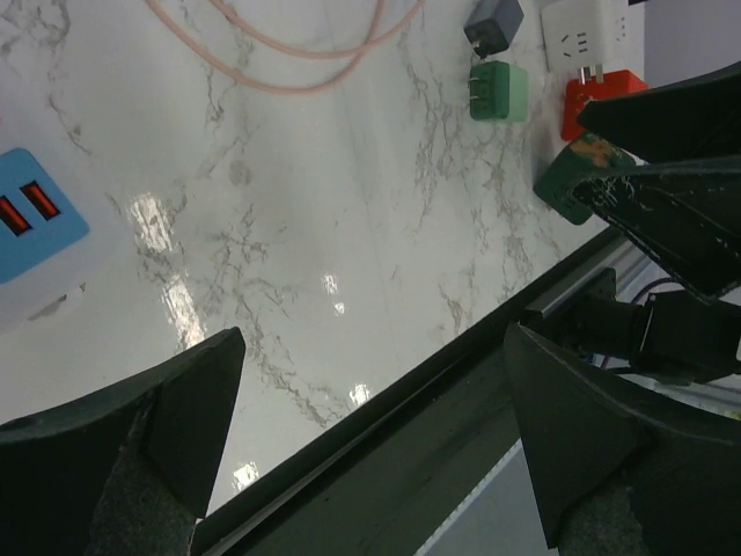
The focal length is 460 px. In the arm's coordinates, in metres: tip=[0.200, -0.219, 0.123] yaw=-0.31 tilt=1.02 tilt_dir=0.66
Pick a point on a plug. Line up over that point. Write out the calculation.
Plug: pixel (492, 26)
Spot straight below the gripper: (222, 300)
Offset right in the image: about 0.193 m
Offset up in the image: about 0.181 m
Image right, in the arm's axes = (cos(yaw), sin(yaw)) = (cos(-0.31), sin(-0.31)) = (0.952, -0.305)
Image up, in the arm's axes = (-sin(yaw), cos(yaw)) = (0.305, 0.952)
Move = offset right * image right + offset up * image up = 0.193 * (0.952, -0.305) + 0.181 * (0.305, 0.952) = (0.239, 0.113) m
Target = tip + move = (0.200, -0.219) + (0.239, 0.113) = (0.439, -0.106) m
Distance to move = sqrt(0.239^2 + 0.113^2) = 0.264 m
Lined up before the move (within 0.02 m)? 0.264 >= 0.02, so no
